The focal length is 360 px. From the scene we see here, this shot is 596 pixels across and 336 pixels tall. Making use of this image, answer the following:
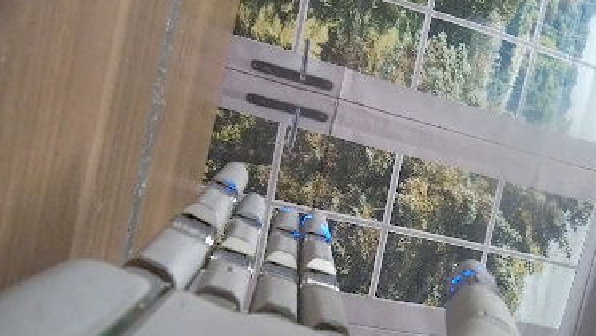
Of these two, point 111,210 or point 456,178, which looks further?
point 456,178

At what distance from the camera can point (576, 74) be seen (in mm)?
609

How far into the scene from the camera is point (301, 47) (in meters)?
0.581

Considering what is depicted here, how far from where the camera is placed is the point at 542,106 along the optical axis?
0.605 meters

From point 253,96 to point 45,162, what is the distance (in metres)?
0.409

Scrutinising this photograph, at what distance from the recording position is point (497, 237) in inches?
23.58

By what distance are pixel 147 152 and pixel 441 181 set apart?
0.466m

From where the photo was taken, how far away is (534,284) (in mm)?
602

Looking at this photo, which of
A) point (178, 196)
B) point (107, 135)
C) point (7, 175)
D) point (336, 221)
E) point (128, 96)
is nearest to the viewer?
point (7, 175)

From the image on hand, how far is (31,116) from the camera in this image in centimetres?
16.4

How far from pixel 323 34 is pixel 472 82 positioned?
0.257 meters

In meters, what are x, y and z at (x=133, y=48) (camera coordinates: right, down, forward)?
(-0.100, -0.065, 0.248)

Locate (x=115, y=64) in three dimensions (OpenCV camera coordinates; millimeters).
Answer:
(-102, -52, 228)

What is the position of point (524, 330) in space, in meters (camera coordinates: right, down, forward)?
(0.432, 0.283, 0.601)

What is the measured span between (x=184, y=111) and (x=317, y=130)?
0.786ft

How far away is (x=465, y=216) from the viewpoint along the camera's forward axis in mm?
595

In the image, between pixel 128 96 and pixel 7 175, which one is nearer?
pixel 7 175

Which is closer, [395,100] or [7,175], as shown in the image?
[7,175]

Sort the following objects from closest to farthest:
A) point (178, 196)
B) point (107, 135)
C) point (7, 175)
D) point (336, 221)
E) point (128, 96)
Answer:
point (7, 175)
point (107, 135)
point (128, 96)
point (178, 196)
point (336, 221)

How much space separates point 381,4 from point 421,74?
11.7 cm

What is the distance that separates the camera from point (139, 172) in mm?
295

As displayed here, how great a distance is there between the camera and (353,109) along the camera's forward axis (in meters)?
0.583

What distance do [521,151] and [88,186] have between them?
642 millimetres
